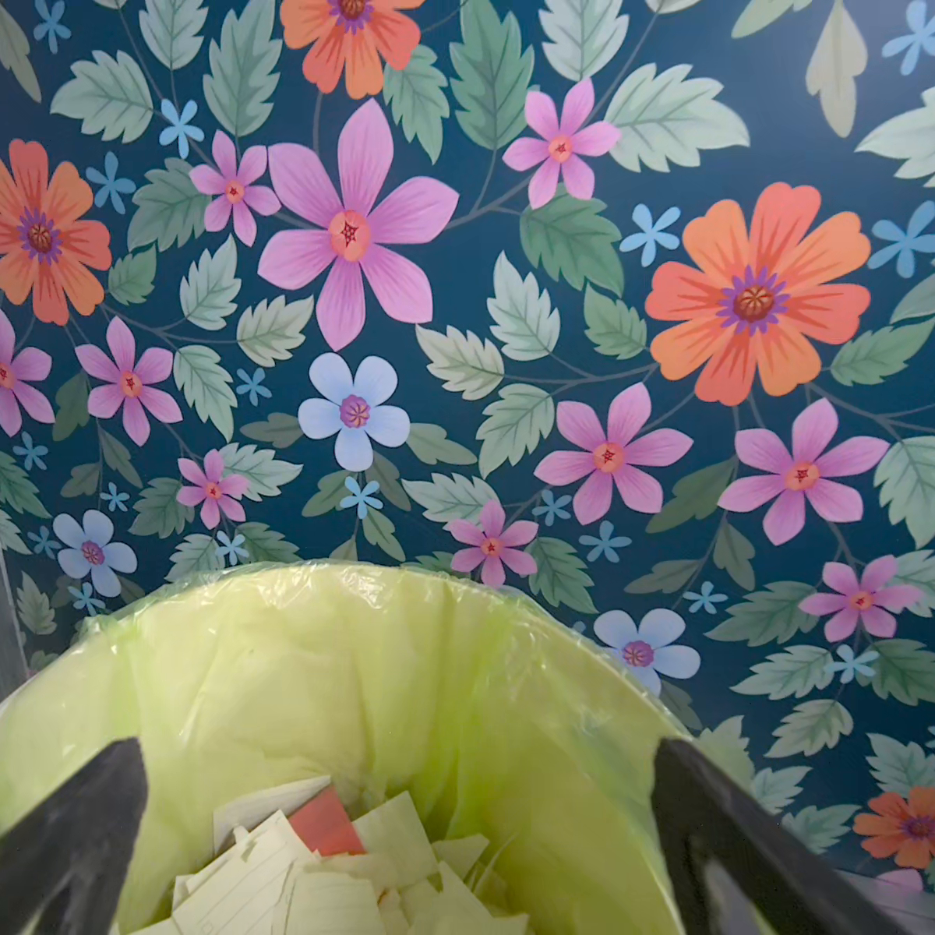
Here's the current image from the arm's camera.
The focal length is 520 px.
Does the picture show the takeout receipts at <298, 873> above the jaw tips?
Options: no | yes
no
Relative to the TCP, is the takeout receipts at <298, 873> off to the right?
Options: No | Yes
No
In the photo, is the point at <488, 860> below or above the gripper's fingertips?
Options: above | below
below
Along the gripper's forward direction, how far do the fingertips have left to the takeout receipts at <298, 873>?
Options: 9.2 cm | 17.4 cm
9.2 cm
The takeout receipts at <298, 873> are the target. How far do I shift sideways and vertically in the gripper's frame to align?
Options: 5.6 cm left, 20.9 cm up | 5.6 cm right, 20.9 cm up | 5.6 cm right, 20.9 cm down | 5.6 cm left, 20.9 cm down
5.6 cm left, 20.9 cm down
